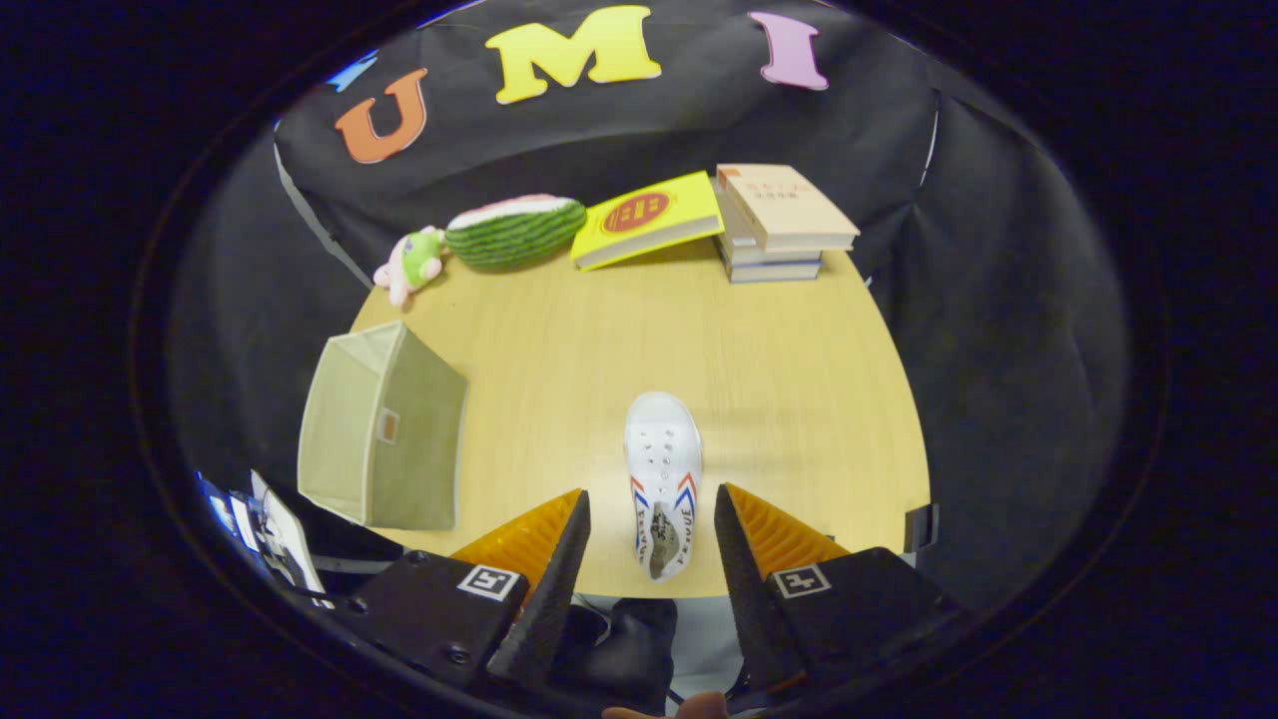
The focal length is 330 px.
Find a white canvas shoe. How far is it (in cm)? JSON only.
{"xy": [663, 437], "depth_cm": 33.6}
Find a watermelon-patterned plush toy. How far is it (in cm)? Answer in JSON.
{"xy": [512, 231], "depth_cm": 48.6}
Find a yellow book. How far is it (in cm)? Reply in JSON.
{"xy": [659, 216], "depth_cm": 47.5}
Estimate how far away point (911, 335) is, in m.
0.728
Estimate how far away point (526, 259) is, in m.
0.553
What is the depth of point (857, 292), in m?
0.487
